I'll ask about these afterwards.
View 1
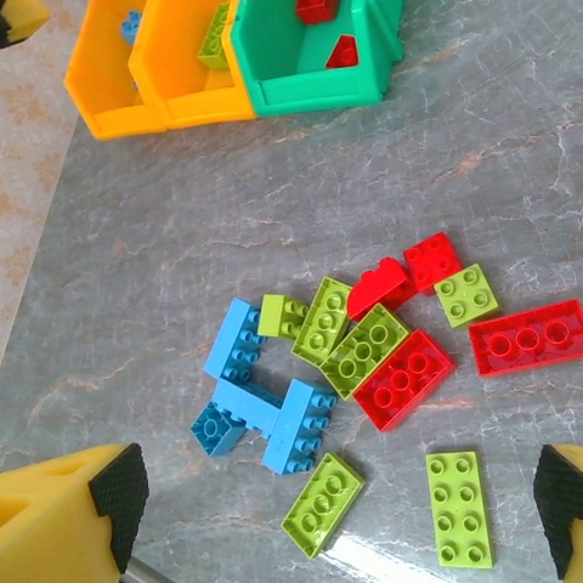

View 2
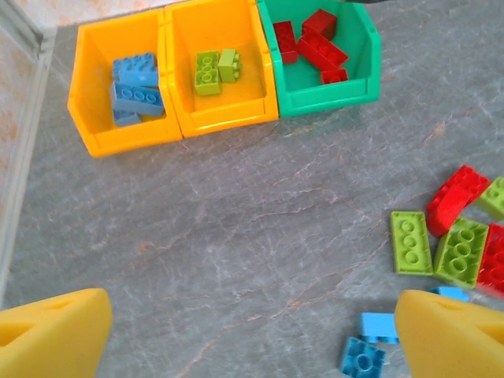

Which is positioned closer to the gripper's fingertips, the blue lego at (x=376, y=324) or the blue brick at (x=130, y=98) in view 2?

The blue lego.

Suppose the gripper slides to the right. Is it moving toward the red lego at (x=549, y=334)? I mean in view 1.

Yes.

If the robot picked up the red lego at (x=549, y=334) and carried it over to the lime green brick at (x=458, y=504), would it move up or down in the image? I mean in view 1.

Down.

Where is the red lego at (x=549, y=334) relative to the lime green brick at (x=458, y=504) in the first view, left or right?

Right.

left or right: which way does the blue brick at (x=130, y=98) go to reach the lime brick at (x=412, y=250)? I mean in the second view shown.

Right.

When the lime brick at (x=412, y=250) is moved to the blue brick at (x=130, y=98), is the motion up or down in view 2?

Up.

